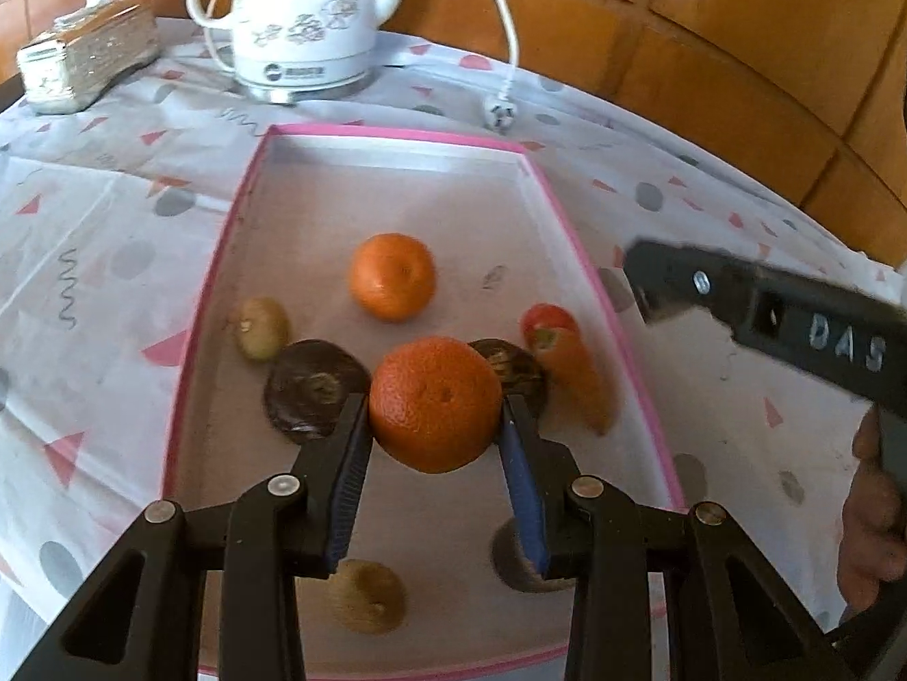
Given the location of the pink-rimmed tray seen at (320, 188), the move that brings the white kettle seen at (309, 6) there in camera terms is 0.033 metres right, 0.176 metres down and 0.026 metres back.
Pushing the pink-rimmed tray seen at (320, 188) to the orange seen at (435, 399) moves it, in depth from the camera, closer
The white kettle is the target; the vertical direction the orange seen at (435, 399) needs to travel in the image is up.
